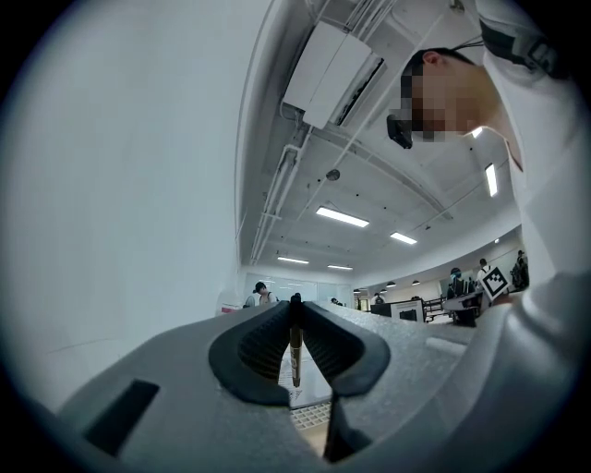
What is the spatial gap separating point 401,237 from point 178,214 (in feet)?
14.566

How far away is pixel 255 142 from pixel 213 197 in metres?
1.440

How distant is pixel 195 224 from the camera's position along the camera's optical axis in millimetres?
607

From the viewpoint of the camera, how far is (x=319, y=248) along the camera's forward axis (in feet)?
19.526

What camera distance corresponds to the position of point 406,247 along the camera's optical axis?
4.553 metres

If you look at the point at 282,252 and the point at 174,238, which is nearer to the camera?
the point at 174,238

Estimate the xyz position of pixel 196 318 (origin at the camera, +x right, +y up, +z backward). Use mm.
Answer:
(-711, -610, -786)

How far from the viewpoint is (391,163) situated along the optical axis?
6.589 feet

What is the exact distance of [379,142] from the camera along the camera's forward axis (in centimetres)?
190.1

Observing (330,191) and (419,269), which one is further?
(419,269)

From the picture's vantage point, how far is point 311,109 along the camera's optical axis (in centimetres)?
113.1

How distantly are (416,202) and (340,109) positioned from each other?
3.469 meters

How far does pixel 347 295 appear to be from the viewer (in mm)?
5301

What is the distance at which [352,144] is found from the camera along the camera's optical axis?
6.724ft

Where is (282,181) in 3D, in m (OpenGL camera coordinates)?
(-0.189, 0.747, -1.927)

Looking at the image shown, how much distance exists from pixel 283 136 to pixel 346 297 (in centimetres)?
581.6
